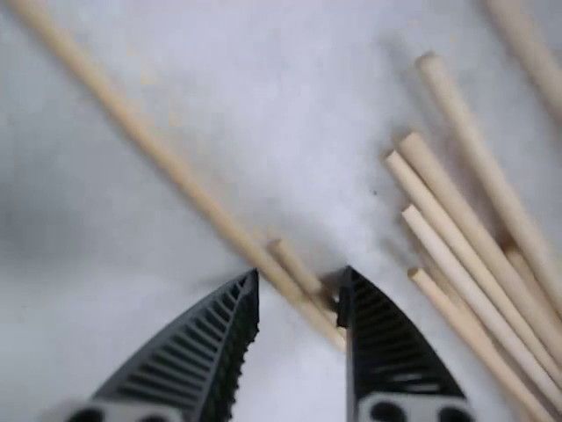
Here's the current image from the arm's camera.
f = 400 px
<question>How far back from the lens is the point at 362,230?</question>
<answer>Close to 4.5 inches.</answer>
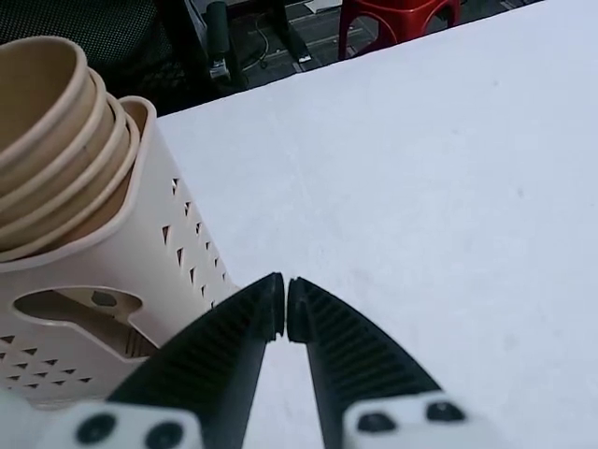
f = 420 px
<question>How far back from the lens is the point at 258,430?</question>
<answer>Close to 9.4 inches.</answer>
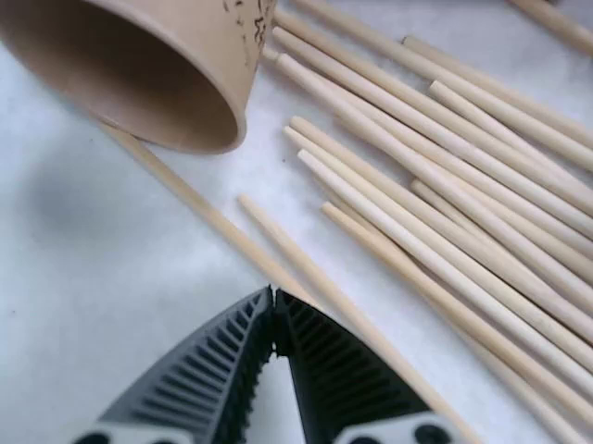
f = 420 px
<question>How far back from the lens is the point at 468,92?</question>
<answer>Close to 5.4 inches.</answer>
